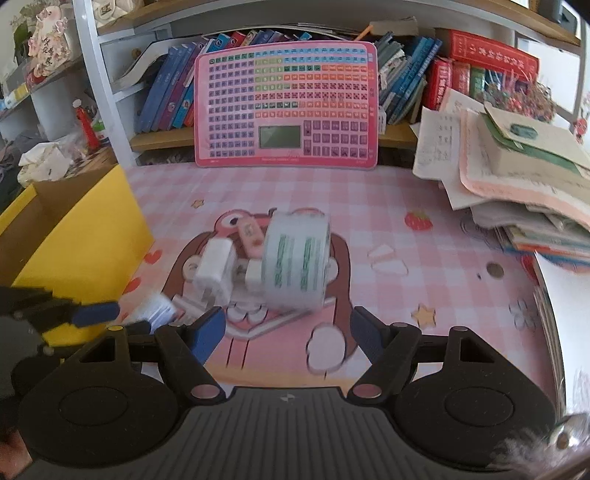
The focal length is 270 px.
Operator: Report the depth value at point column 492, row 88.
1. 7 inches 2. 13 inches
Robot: 2
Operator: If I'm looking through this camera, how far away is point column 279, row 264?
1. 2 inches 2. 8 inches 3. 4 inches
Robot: 2
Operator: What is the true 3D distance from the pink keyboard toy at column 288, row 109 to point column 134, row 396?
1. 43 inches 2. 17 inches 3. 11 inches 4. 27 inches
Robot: 2
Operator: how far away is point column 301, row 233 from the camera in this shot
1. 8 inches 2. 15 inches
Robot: 1
